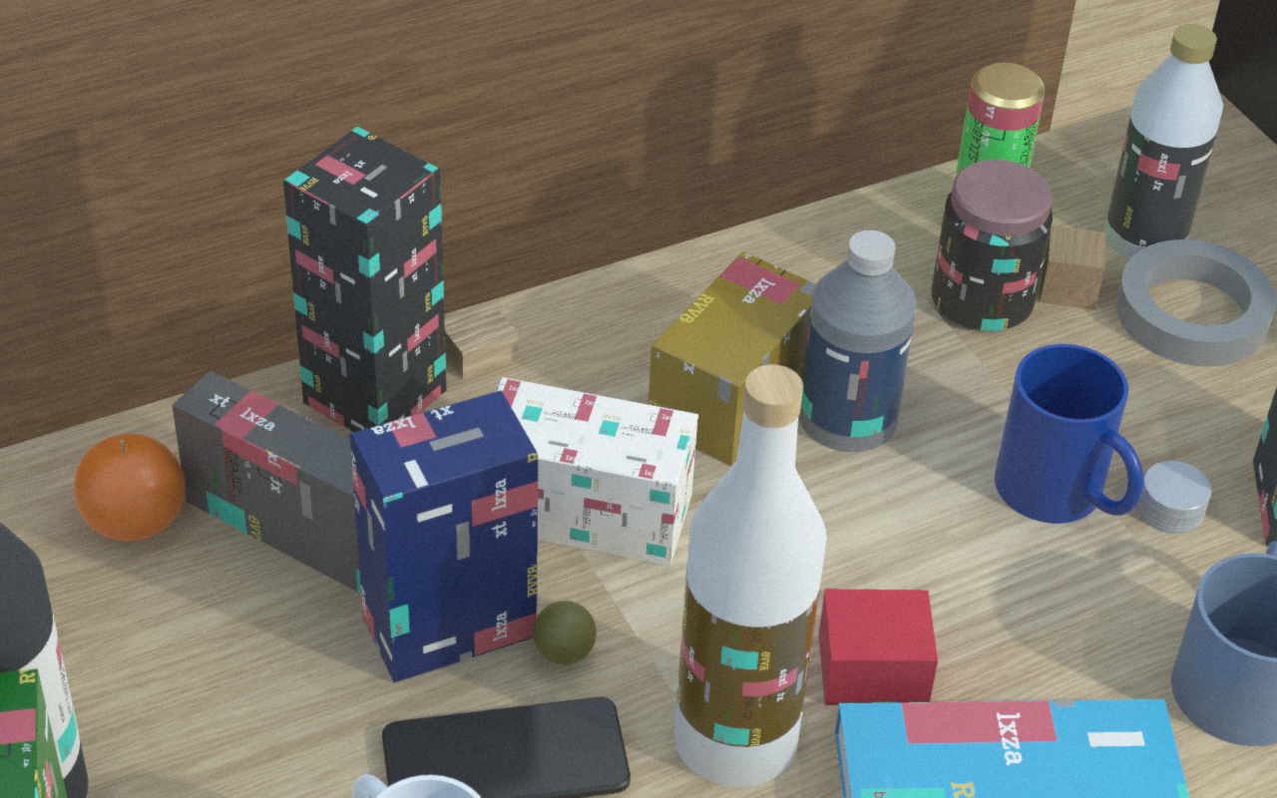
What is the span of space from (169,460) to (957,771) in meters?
0.536

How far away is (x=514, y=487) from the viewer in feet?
4.504

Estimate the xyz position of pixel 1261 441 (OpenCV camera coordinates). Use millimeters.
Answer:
(424, 29, 1593)

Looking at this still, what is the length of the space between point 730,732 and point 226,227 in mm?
672

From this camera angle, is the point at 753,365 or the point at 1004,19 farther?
the point at 1004,19

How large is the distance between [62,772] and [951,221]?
71.6 centimetres

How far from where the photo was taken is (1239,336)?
5.474ft

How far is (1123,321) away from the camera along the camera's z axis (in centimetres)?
170.5

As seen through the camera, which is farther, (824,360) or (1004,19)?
(1004,19)

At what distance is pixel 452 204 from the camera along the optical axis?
6.275 ft

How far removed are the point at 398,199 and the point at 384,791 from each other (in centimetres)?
39.5

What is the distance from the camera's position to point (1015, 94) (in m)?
1.680

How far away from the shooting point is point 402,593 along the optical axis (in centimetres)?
139.4

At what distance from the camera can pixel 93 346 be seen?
1.836 m

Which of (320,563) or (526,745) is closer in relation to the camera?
(526,745)

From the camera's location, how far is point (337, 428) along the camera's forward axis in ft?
5.264

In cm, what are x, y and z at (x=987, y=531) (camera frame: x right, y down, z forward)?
(23.2, 8.8, 155.9)
